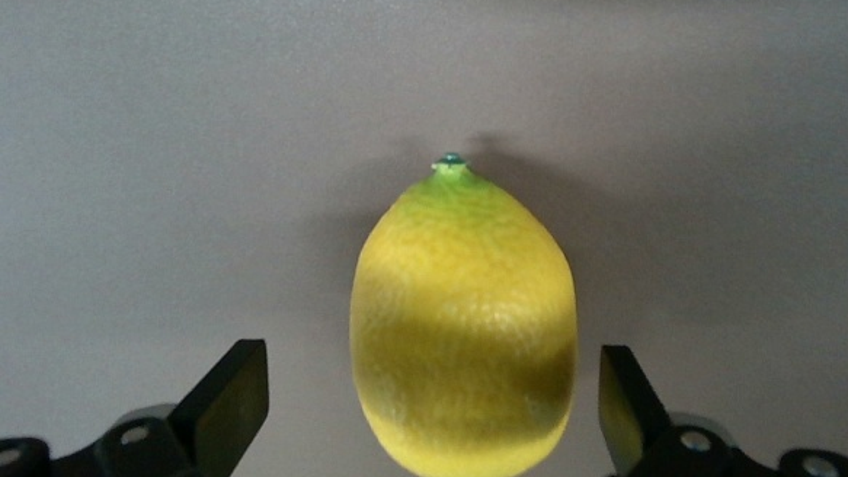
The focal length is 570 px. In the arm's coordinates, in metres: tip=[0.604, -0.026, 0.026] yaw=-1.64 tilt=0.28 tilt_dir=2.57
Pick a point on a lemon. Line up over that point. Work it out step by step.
Lemon: at (463, 319)
Going straight down, the gripper lands at: (434, 372)
Error right in the image ≈ 0.014 m
Error up in the image ≈ 0.036 m
Image right, in the arm's axes = (cos(yaw), sin(yaw)) = (cos(-1.64), sin(-1.64)) = (-0.069, -0.998)
Image up, in the arm's axes = (-sin(yaw), cos(yaw)) = (0.998, -0.069)
Move = error right × image right + error up × image up = 0.014 × (-0.069, -0.998) + 0.036 × (0.998, -0.069) = (0.035, -0.016) m
Target = tip + move = (0.604, -0.026) + (0.035, -0.016) = (0.639, -0.042) m
Length of the move = √(0.035² + (-0.016)²) = 0.038 m
Lined up already (within 0.02 m)? 0.038 ≥ 0.02, so no
